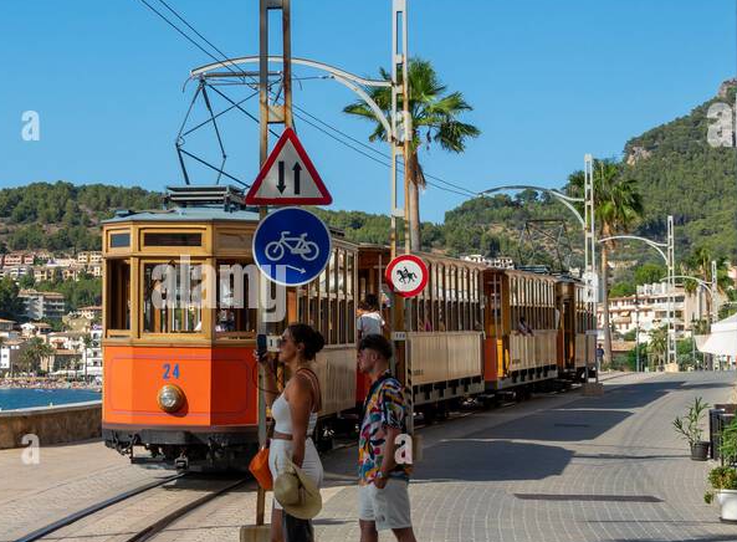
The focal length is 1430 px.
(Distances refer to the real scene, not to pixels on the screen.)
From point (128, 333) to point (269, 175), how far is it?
7.61 m

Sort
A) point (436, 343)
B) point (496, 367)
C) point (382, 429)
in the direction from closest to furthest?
point (382, 429) < point (436, 343) < point (496, 367)

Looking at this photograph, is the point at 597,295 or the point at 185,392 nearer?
the point at 185,392

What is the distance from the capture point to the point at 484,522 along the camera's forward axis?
47.0ft

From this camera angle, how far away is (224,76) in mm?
21418

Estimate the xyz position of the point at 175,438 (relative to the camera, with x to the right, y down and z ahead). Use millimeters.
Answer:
(-2389, 2076, 17637)

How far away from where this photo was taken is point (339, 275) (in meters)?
21.8

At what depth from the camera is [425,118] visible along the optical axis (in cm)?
4543

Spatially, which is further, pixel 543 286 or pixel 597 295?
pixel 597 295

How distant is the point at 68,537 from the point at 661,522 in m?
5.89

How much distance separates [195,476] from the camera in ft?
64.1

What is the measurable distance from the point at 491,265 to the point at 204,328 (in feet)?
63.1

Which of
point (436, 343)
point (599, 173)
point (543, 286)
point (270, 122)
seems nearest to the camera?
point (270, 122)

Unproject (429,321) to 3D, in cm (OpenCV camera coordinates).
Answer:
(118, 99, 2842)

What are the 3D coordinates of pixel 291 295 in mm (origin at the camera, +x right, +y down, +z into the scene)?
(-1012, 317, 18819)

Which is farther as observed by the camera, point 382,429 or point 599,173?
point 599,173

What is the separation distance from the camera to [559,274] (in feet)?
160

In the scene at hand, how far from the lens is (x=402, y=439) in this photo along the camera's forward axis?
373 inches

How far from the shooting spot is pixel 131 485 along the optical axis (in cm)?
1827

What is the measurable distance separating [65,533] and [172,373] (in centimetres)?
449

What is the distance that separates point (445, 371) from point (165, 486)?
491 inches

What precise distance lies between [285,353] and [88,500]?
338 inches

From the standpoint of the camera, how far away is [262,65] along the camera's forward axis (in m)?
12.8
